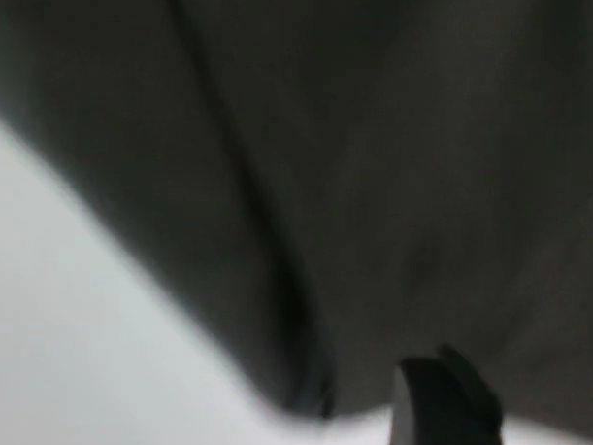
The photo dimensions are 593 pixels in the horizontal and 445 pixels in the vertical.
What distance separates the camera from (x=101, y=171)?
0.280 metres

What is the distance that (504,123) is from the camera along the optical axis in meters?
0.288

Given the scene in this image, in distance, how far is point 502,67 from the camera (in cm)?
28.8

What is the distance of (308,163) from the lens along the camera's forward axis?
28.2 centimetres

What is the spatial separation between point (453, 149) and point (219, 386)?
10.7 cm

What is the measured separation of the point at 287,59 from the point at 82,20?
0.223 feet

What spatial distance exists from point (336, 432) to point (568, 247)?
9.4 cm

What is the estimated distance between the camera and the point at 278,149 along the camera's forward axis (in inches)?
11.11

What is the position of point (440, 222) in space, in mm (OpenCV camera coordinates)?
(45, 0, 285)

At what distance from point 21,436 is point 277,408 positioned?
82 mm

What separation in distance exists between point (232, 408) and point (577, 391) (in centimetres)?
10.9

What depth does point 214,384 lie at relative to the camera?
28.3 centimetres

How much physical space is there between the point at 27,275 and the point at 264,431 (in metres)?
0.091

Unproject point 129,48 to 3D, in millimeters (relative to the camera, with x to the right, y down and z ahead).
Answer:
(-54, -57, 280)

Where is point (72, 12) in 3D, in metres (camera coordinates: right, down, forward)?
(-0.073, -0.068, 0.279)

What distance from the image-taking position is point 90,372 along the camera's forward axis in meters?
0.281

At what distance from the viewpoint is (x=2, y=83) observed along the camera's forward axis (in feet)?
0.914

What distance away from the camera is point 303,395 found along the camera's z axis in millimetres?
279
